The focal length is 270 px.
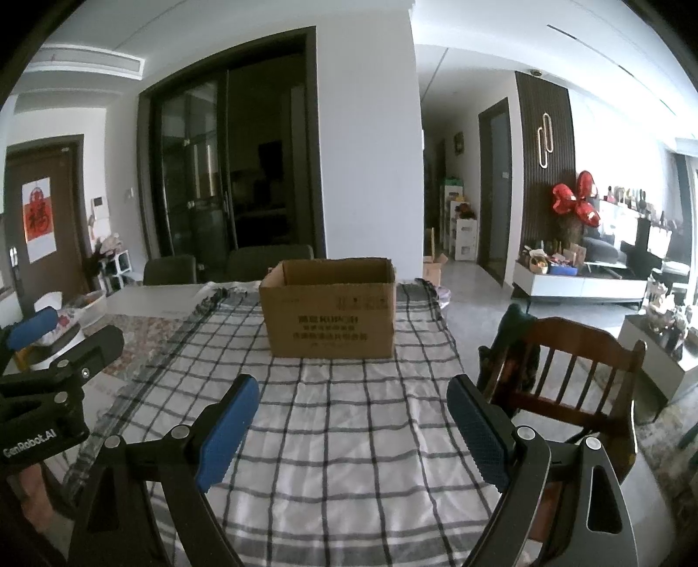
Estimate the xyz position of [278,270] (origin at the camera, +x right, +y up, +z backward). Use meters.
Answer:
(-0.155, 0.062, -0.538)

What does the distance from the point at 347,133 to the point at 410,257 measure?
2.752 ft

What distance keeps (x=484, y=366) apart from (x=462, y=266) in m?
3.099

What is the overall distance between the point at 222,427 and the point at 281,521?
9.35 inches

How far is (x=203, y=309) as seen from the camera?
717 mm

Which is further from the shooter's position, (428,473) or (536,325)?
(536,325)

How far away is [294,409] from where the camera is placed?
0.378 metres

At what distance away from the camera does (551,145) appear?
165.1 cm

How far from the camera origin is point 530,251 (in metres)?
1.991

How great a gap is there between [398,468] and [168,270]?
3.876 feet

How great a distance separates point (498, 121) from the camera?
228.6 cm

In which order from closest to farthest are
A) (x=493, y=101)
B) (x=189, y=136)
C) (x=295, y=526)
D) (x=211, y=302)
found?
(x=295, y=526)
(x=211, y=302)
(x=189, y=136)
(x=493, y=101)

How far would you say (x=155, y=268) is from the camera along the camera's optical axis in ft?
3.288

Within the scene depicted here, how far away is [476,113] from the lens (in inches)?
105.75

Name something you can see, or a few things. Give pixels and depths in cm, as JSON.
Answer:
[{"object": "open brown cardboard box", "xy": [331, 307], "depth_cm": 44.4}, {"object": "checked cloth", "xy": [349, 436], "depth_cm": 32.8}, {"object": "wooden chair", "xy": [562, 384], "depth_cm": 42.4}]

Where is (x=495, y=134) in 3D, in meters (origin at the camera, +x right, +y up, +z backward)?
(1.722, 2.012, -2.475)

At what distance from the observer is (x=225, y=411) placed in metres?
0.084

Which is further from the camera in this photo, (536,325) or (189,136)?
(189,136)
